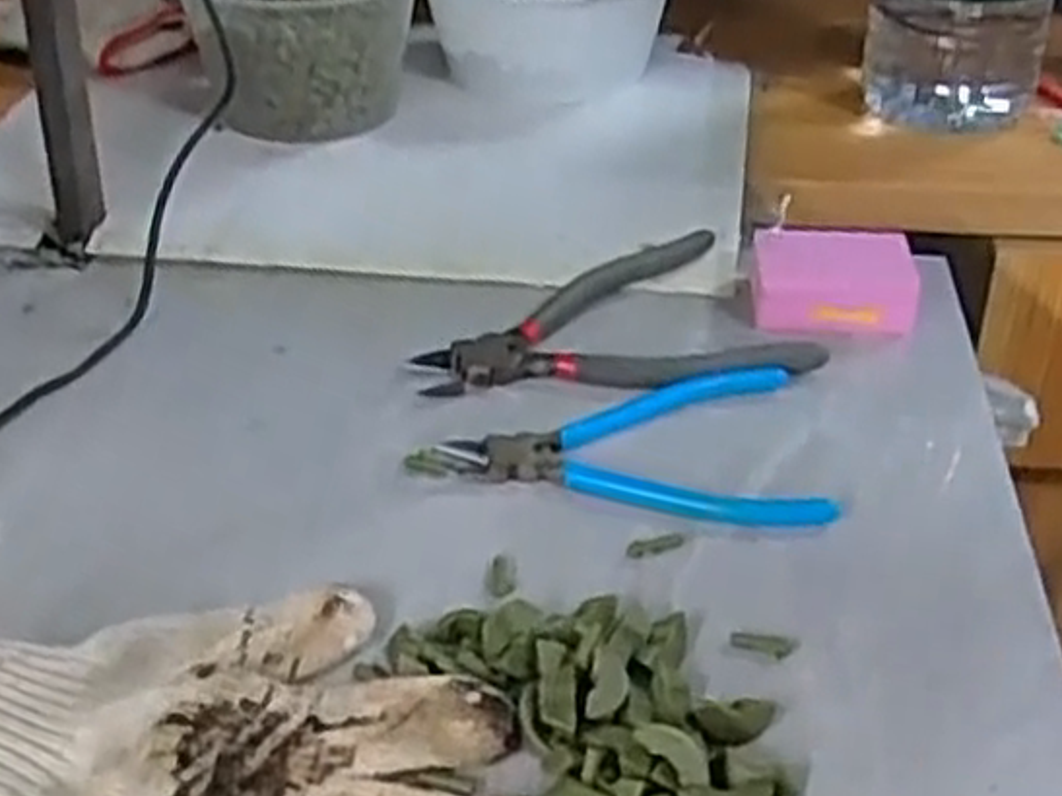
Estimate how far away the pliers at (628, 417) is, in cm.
53.7
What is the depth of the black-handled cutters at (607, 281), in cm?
61.6
